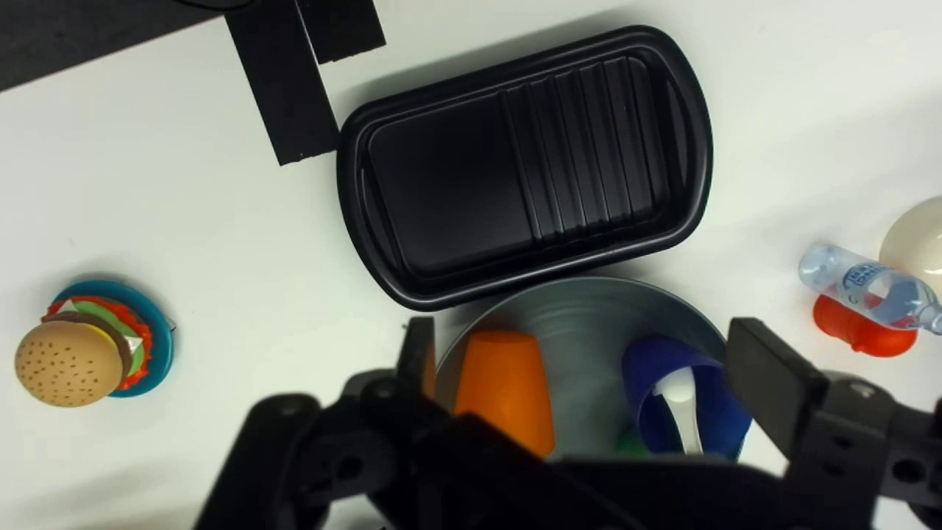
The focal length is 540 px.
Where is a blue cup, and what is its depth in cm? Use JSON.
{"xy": [651, 368], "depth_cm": 37.1}
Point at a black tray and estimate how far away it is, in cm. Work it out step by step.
Location: (456, 183)
Edge pixels: (346, 226), (710, 119)
Size in the image = √((710 − 346)² + (226 − 119)²) = 379 px
Real size ≈ 25.5 cm
Distance from the camera = focal length × real size / size in the image = 540 × 25.5 / 379 = 36.3 cm
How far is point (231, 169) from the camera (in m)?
0.397
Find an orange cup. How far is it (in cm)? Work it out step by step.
Location: (507, 391)
Edge pixels: (459, 379), (549, 398)
Size in the image = √((549 − 459)² + (398 − 379)²) = 92 px
Real size ≈ 6.6 cm
Distance from the camera = focal length × real size / size in the image = 540 × 6.6 / 92 = 38.7 cm
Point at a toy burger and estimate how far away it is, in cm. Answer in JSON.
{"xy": [69, 364], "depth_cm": 37.1}
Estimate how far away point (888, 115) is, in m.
0.385
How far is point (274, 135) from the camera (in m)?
0.390
